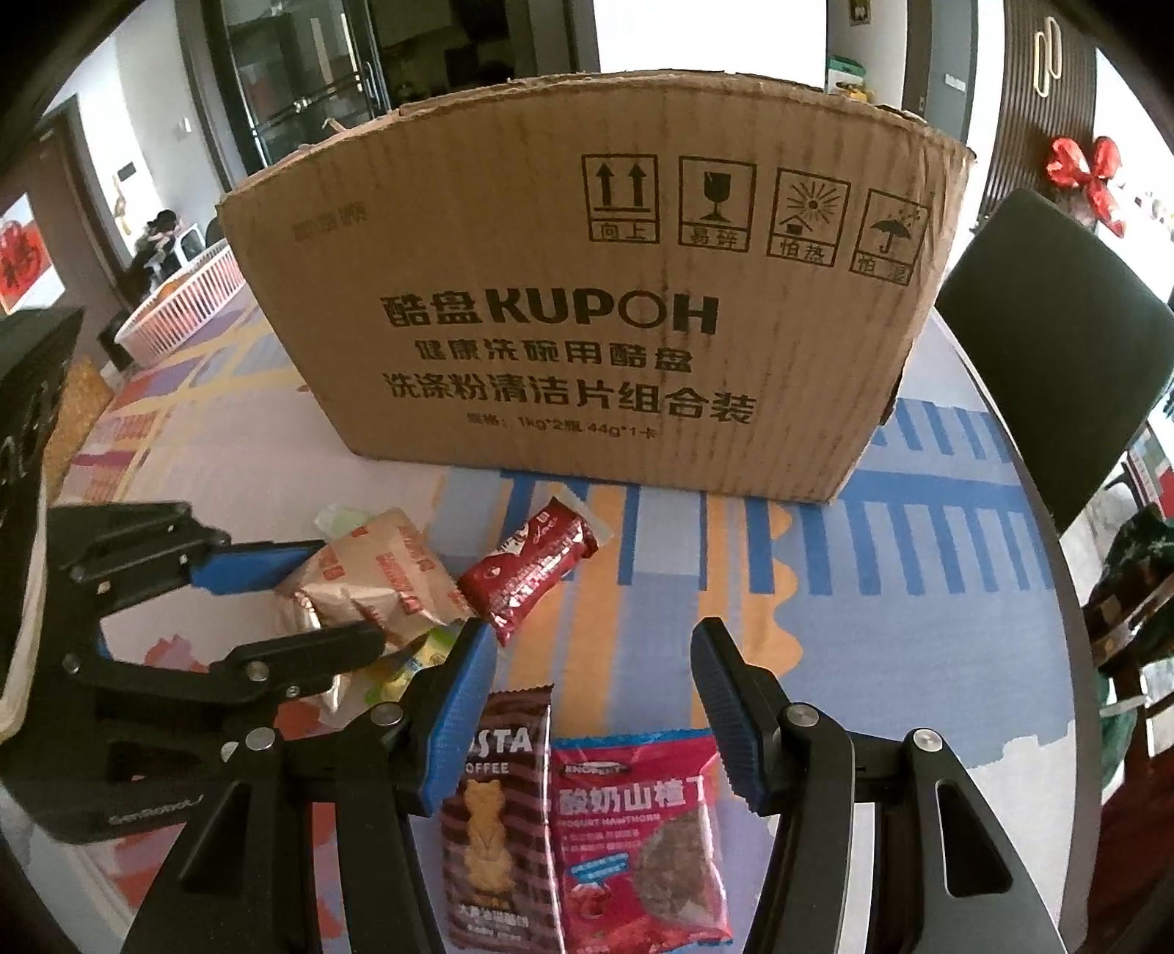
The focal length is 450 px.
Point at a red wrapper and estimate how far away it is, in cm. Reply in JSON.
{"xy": [503, 584], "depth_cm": 15.1}
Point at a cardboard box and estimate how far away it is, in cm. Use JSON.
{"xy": [679, 279], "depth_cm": 10.3}
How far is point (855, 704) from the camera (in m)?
0.131
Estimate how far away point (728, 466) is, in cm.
16.4
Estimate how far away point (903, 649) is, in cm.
13.8
